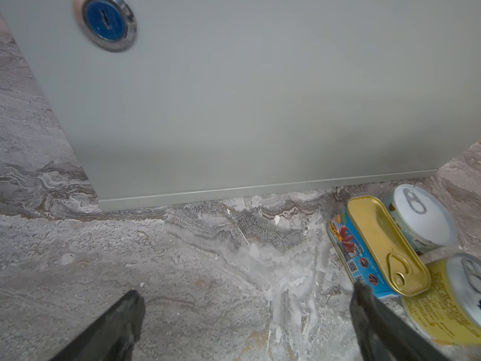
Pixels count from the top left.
In gripper-forward terms, how far away is the yellow can at (445, 311) from the tips? It's 0.059 meters.
In gripper-forward terms, how far away is the gold oblong tin at (403, 268) from the tips? It's 0.089 meters.
how far is the yellow can at (445, 311) off the gripper centerline, left or right? Approximately 0.186 meters right.
How far must I translate sideways so my jaws align with the gold oblong tin at (403, 268)? It comes to 0.162 meters right.
